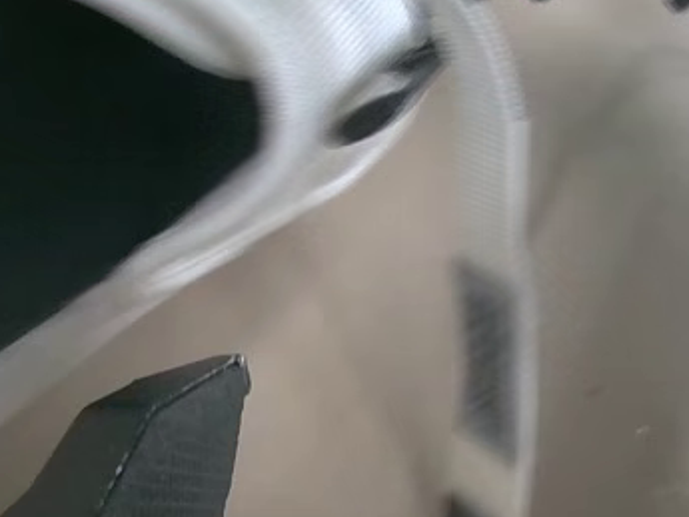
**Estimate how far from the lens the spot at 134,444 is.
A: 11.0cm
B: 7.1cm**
B

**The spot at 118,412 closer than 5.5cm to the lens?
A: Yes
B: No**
B

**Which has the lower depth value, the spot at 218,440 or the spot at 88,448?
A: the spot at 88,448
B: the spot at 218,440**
A

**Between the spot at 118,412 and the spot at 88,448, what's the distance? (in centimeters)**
0.6cm

